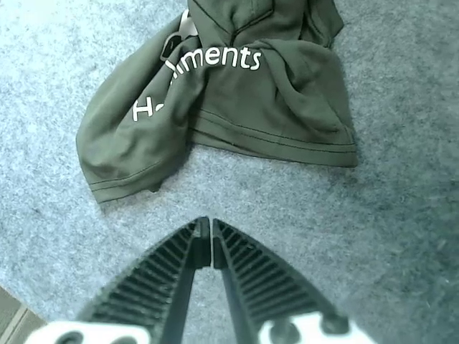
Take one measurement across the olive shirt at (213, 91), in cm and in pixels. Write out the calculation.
Actual size ≈ 21.9 cm
Endpoints: (87, 109), (342, 73)
Apparent size = √((342 − 87)² + (109 − 73)²) = 258 px
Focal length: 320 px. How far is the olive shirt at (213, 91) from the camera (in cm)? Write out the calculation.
Depth = focal length × actual size / apparent size = 320 × 21.9 / 258 = 27.2 cm
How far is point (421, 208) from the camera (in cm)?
25.6
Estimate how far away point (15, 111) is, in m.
0.316
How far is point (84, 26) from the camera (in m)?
0.314
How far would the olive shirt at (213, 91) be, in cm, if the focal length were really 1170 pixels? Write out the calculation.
Depth = focal length × actual size / apparent size = 1170 × 21.9 / 258 = 99.3 cm
